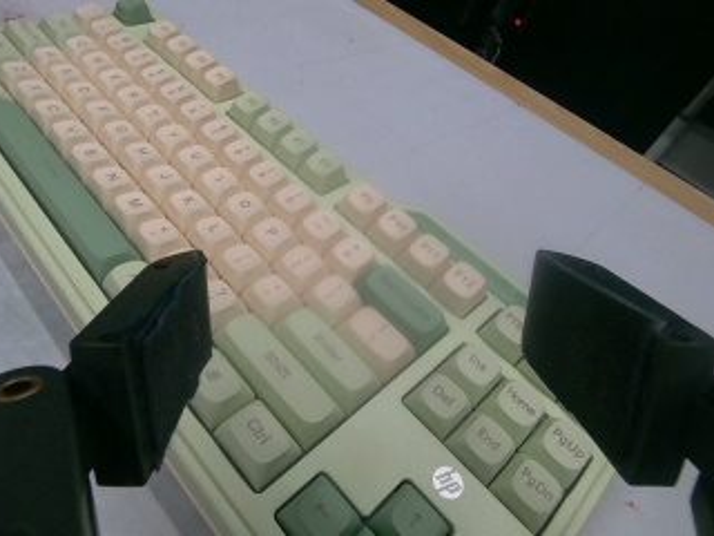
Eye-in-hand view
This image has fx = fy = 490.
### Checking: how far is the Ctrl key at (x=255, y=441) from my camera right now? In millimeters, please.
144

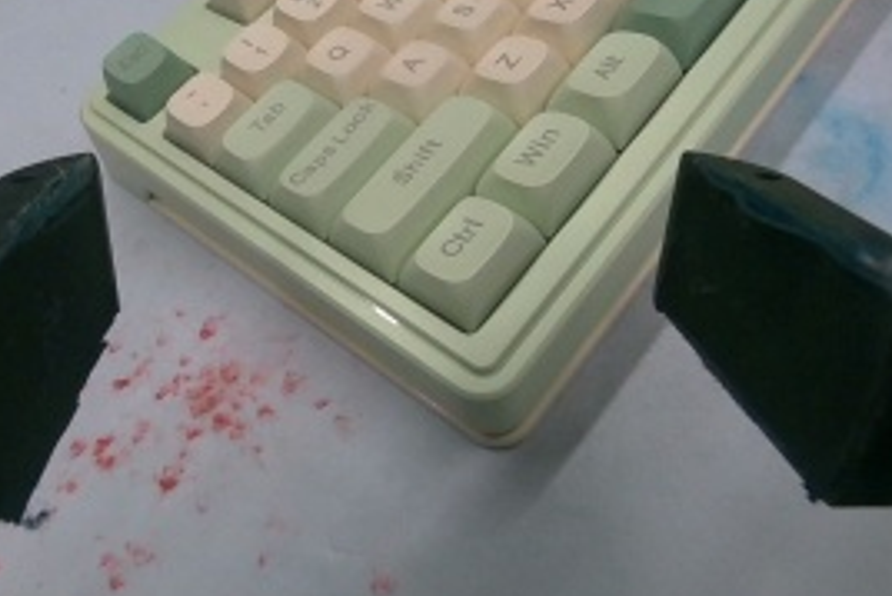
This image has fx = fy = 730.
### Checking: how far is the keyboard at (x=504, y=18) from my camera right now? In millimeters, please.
159

